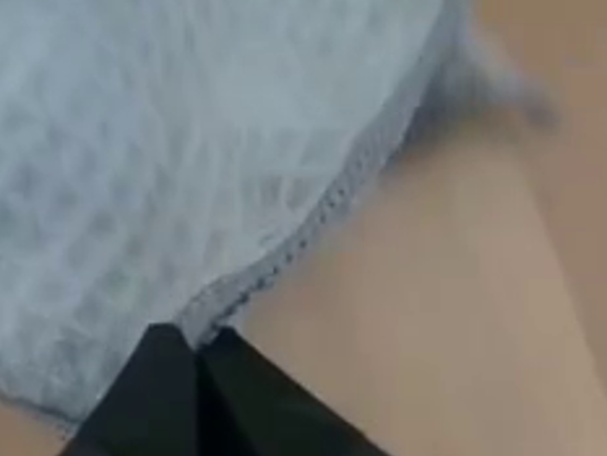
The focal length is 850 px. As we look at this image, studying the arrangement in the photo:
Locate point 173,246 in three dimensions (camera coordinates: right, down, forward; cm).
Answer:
(-2.2, 0.3, 14.2)

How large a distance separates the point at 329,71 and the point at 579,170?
5.4 centimetres

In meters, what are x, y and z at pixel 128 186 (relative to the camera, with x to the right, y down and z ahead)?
(-0.030, -0.007, 0.145)

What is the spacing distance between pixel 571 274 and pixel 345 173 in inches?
2.02

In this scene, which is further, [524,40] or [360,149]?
[524,40]

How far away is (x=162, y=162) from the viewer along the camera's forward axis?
0.146 meters

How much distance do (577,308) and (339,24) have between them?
68 millimetres

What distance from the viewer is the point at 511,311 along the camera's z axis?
0.170 m

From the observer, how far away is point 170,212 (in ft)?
0.472

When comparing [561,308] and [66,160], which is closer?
[66,160]

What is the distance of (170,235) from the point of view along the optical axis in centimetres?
14.3

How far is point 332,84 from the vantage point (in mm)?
154

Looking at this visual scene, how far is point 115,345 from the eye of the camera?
13.8 cm

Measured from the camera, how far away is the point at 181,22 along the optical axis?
0.154 metres

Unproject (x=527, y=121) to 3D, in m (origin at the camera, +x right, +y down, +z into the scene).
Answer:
(0.041, -0.020, 0.176)

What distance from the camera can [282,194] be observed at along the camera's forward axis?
14.4 cm

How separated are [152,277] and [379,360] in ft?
0.159

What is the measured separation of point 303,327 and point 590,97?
7.0cm

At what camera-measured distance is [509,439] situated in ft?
0.543

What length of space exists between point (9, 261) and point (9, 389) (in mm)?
22
